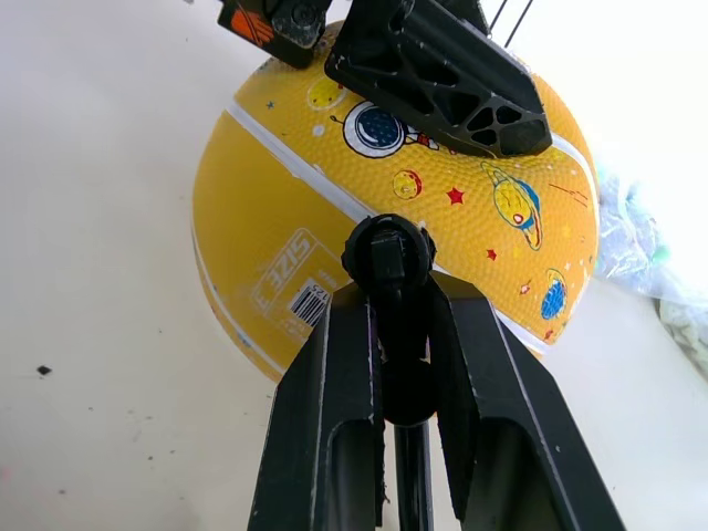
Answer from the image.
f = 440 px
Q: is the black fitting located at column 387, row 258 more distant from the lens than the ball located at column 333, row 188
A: no
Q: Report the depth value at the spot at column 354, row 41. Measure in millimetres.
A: It's roughly 107 millimetres from the lens.
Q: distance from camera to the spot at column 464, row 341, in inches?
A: Depth: 2.7 inches.
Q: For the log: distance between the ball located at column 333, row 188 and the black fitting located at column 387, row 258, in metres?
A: Somewhere around 0.041 metres.
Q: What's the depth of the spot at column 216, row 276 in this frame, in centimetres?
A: Approximately 14.4 centimetres.
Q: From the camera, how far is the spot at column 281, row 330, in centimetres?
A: 13.3 centimetres from the camera.
